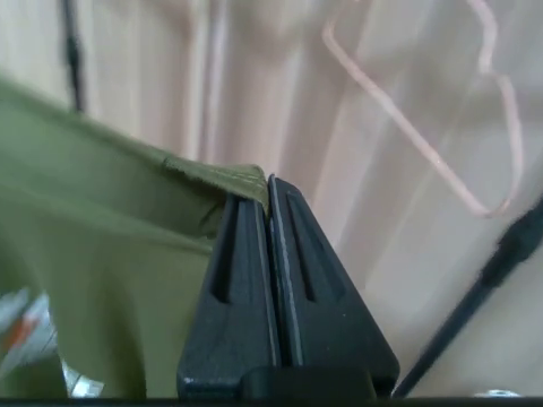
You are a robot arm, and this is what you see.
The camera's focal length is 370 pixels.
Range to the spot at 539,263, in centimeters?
That's 70.8 centimeters.

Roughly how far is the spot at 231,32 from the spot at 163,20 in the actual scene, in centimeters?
It's about 15.3 centimeters.

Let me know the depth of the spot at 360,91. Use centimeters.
The depth is 66.8 centimeters.

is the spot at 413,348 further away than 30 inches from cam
Yes.

